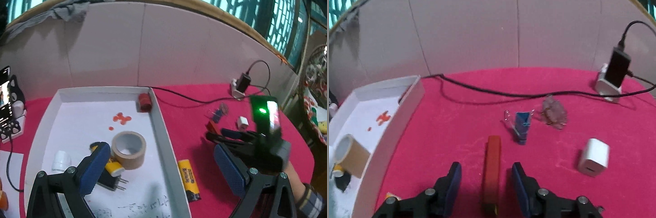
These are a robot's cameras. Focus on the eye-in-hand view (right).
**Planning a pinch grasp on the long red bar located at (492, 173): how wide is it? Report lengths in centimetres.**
approx. 1.4 centimetres

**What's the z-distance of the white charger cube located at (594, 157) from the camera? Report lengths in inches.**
approx. 4.0 inches

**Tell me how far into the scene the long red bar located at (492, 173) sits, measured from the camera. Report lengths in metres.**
approx. 0.116 metres

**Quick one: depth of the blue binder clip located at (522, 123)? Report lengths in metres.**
approx. 0.133 metres

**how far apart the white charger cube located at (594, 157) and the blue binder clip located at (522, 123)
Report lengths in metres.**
approx. 0.081 metres

